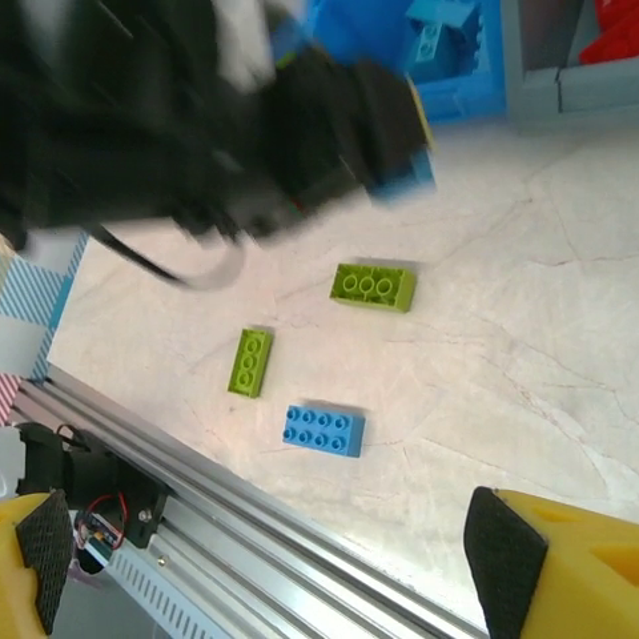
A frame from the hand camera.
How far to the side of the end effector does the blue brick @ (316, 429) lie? right: 43mm
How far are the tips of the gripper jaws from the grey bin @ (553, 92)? 341mm
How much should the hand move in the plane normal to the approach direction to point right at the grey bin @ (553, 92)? right: 179mm, up: 58mm
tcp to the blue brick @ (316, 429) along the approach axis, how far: 270mm
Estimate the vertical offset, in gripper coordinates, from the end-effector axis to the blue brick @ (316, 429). down: 190mm
